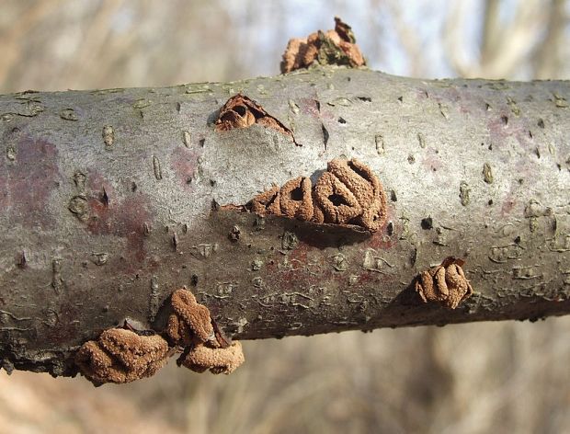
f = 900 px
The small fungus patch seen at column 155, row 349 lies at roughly 5.6in from the camera.
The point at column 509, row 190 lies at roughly 5.9in from the camera.
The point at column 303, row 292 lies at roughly 5.7in from the camera.
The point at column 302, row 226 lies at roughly 5.6in from the camera.
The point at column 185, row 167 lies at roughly 5.4in from the camera.
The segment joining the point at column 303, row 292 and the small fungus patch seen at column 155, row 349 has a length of 1.0in.
